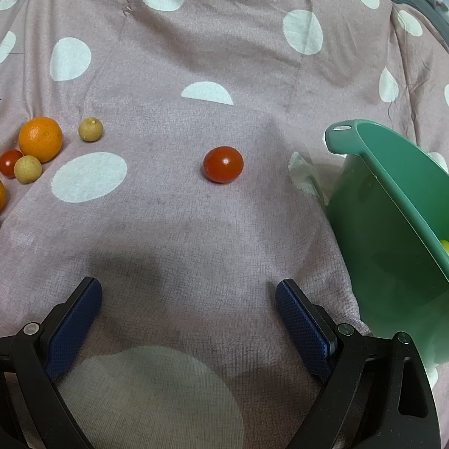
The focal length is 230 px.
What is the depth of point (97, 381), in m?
0.072
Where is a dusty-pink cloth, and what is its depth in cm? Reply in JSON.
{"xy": [177, 222], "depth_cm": 15.3}
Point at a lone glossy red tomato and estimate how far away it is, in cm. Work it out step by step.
Pixel: (222, 165)
Edge pixels: (202, 165), (243, 165)
Size in the image = 243 - 202 = 41 px
True size ≈ 3.2 cm
Depth = focal length · true size / size in the image = 230 · 3.2 / 41 = 18.0 cm
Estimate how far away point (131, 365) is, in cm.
8.3
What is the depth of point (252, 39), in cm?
23.5
